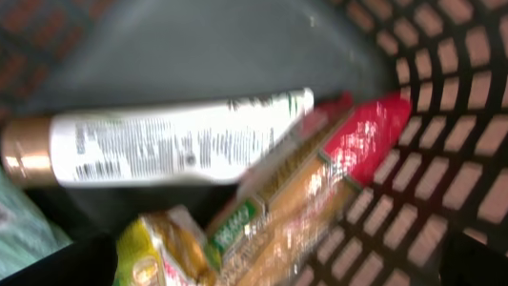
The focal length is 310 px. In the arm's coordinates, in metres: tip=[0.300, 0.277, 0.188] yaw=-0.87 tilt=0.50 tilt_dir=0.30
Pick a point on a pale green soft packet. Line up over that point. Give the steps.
Pale green soft packet: at (14, 237)
Where the gripper would land: (232, 180)
Error right in the image: about -0.145 m
Error up in the image: about -0.035 m
Image right, in the arm's axes = (cos(yaw), sin(yaw)) = (cos(-0.87), sin(-0.87)) = (0.645, -0.764)
Image up, in the arm's axes = (-sin(yaw), cos(yaw)) = (0.764, 0.645)
Move = error right * image right + error up * image up = -0.145 * (0.645, -0.764) + (-0.035) * (0.764, 0.645) = (-0.120, 0.088) m
New position = tip + move = (0.300, 0.277) + (-0.120, 0.088) = (0.180, 0.365) m
Length of the move = sqrt((-0.120)^2 + 0.088^2) = 0.149 m
Lined up before the move (within 0.02 m)? 0.149 >= 0.02, so no
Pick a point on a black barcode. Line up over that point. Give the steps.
Black barcode: at (105, 170)
Where the gripper would land: (232, 180)
Error right in the image: about -0.085 m
Error up in the image: about 0.011 m
Image right, in the arm's axes = (cos(yaw), sin(yaw)) = (cos(-0.87), sin(-0.87)) = (0.645, -0.764)
Image up, in the arm's axes = (-sin(yaw), cos(yaw)) = (0.764, 0.645)
Move = error right * image right + error up * image up = -0.085 * (0.645, -0.764) + 0.011 * (0.764, 0.645) = (-0.046, 0.072) m
New position = tip + move = (0.300, 0.277) + (-0.046, 0.072) = (0.254, 0.349) m
Length of the move = sqrt((-0.046)^2 + 0.072^2) = 0.085 m
Lined up before the move (within 0.02 m)? 0.085 >= 0.02, so no
